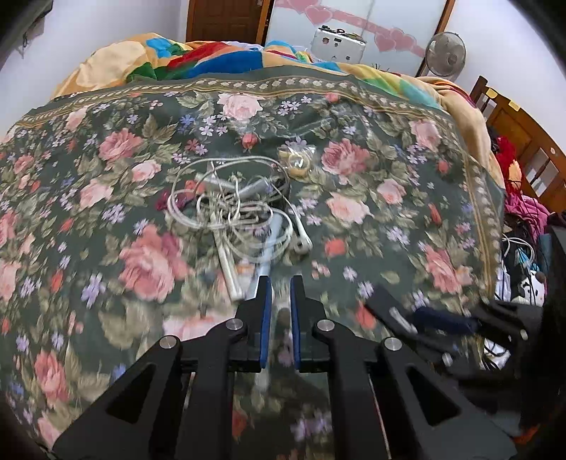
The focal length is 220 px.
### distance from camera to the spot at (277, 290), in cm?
14.5 cm.

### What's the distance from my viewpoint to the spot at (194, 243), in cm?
15.2 cm.

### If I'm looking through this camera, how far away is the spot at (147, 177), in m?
0.179 m.

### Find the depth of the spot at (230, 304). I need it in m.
0.133 m.

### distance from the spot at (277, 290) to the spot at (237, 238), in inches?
1.9 in.

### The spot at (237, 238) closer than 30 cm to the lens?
Yep.

